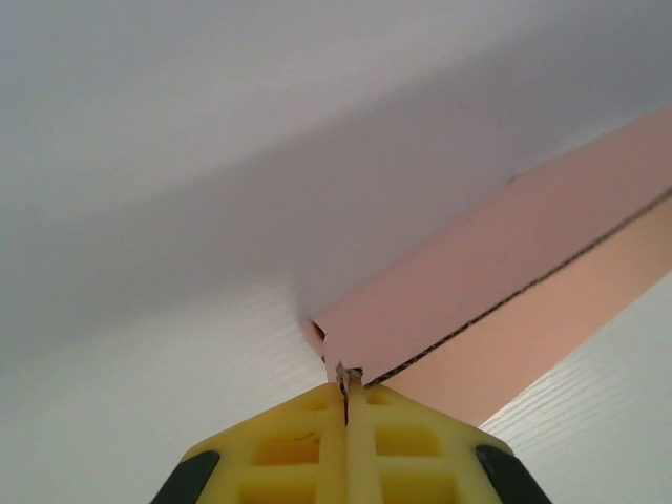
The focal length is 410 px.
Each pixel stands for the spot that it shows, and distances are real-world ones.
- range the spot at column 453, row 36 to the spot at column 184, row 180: 17.8 centimetres
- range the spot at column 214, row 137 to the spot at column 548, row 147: 19.4 centimetres
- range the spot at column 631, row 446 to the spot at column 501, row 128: 19.7 centimetres
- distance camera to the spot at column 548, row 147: 24.5 centimetres
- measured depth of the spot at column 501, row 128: 24.2 centimetres
